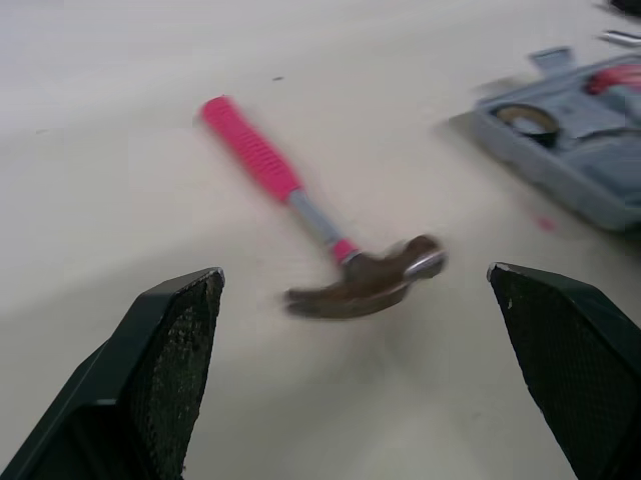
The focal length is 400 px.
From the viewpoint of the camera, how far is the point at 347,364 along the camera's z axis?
5.52 inches

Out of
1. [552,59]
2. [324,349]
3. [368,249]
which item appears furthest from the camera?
[552,59]

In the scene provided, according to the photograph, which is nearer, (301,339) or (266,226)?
(301,339)

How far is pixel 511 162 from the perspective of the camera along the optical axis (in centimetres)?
22.7

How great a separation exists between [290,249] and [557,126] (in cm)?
18.1

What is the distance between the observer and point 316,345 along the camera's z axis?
0.144 metres

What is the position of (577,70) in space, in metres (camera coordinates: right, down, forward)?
(0.182, -0.123, 0.285)

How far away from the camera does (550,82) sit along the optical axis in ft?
0.884

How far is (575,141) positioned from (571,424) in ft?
0.685

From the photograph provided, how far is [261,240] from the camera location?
0.173 metres

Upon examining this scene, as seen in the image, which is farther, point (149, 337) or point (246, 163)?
point (246, 163)

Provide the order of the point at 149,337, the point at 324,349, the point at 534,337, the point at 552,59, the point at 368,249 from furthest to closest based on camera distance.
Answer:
the point at 552,59 → the point at 368,249 → the point at 324,349 → the point at 534,337 → the point at 149,337

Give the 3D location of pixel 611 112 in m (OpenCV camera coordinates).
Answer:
(0.188, -0.084, 0.259)

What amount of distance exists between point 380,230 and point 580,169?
12.0cm

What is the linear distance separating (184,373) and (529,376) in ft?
0.238

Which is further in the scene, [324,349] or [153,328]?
[324,349]

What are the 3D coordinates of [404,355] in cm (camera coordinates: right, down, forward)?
(2.8, 4.3, 14.5)

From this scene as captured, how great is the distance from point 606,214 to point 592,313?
0.524 ft

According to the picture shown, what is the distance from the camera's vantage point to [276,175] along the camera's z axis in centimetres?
19.5

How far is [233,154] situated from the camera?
0.209 meters

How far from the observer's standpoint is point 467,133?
9.48 inches

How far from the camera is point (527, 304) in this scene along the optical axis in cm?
8.7
